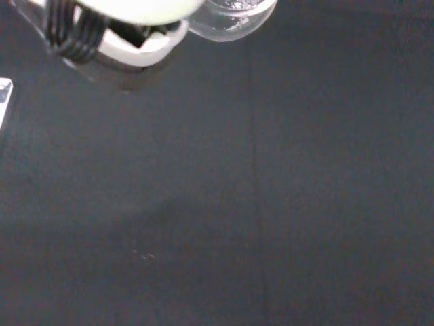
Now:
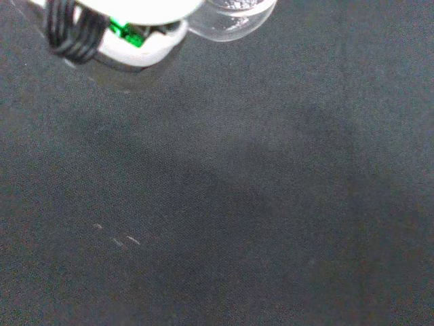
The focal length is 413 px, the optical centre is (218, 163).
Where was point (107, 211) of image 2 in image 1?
[140, 243]
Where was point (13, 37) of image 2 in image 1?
[87, 164]
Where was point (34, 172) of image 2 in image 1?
[105, 228]
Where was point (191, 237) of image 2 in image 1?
[180, 251]
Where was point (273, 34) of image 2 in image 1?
[217, 142]
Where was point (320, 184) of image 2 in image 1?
[245, 219]
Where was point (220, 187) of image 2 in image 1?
[193, 226]
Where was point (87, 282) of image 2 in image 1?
[134, 275]
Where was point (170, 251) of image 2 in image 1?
[171, 259]
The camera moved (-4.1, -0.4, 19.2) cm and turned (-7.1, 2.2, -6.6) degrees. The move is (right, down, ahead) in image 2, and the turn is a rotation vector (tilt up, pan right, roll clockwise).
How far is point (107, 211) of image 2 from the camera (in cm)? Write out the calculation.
Match in image 1: (140, 243)
Lens distortion: small
With the camera's turn undone = (140, 243) rotated by (7.1, -2.2, 6.6) degrees = (119, 181)
Parallax in y = 181 - 211 = -30 px
Pixels from centre = 181 - 163 = 18 px
Depth = (focal length * move down - pixels from centre * move ahead) / parallax = (413 * (-0.4) - 18 * 19.2) / (-30) = (-165.2 - 345.6) / (-30) = -510.8 / (-30) = 17.0 cm
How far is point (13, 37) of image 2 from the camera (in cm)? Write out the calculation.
Match in image 1: (87, 164)
Lens distortion: small
With the camera's turn undone = (87, 164) rotated by (7.1, -2.2, 6.6) degrees = (72, 96)
Parallax in x = 72 - 13 = 59 px
Pixels from centre = 72 - 218 = -146 px
Depth = (focal length * move right - pixels from centre * move ahead) / parallax = (413 * (-4.1) - (-146) * 19.2) / 59 = (-1693.3 - (-2803.2)) / 59 = 1109.9 / 59 = 18.8 cm
